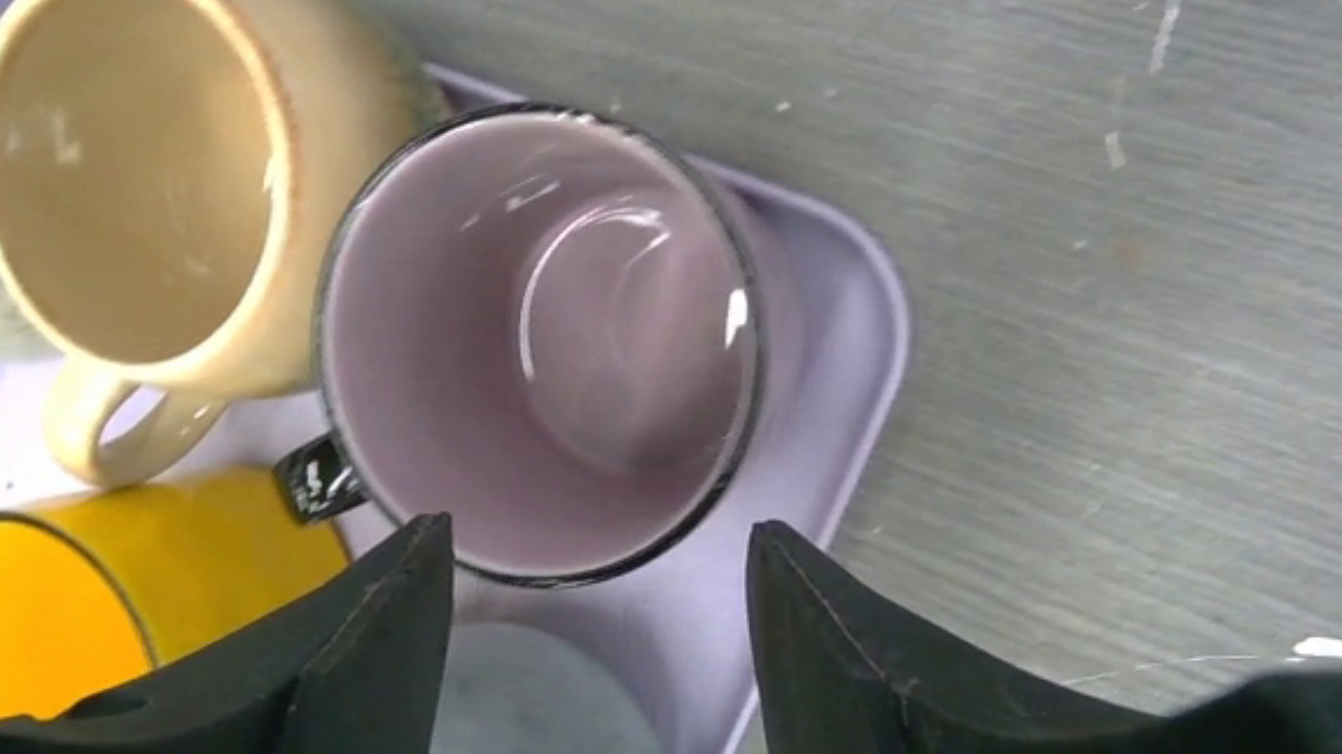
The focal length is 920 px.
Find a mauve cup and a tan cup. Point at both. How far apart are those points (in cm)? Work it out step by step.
Mauve cup: pixel (558, 318), depth ≈ 24.5 cm
Tan cup: pixel (185, 113), depth ≈ 22.6 cm
Offset in the image plane ≈ 10.4 cm
Depth offset = 24.5 - 22.6 = 1.9 cm
Distance = √(offset in the image plane² + depth offset²) = √(10.4² + 1.9²) = 10.6 cm
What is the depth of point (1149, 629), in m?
0.220
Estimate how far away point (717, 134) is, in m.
0.237
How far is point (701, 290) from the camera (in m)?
0.234
